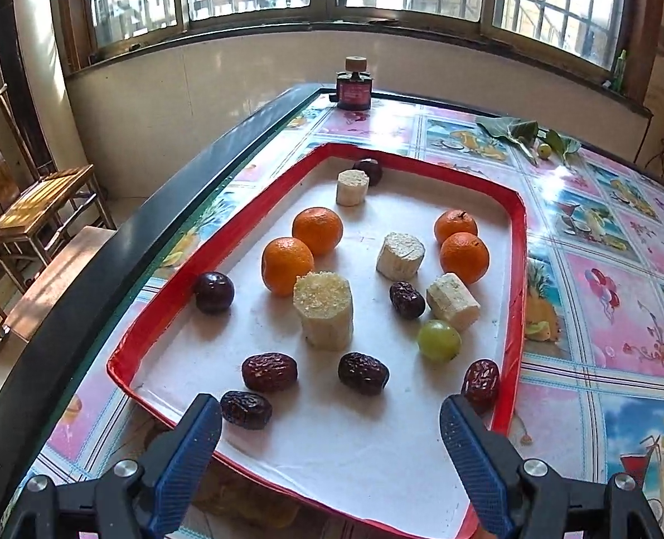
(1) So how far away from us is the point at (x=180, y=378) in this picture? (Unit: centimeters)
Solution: Its depth is about 17.2 cm.
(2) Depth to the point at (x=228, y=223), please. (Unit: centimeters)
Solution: Around 22.9 cm.
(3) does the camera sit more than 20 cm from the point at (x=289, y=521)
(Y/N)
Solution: N.
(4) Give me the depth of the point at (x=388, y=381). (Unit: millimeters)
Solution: Depth: 173 mm.
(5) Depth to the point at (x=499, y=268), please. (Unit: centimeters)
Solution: Maybe 23.7 cm.
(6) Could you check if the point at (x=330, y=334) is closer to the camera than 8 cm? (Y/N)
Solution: N.
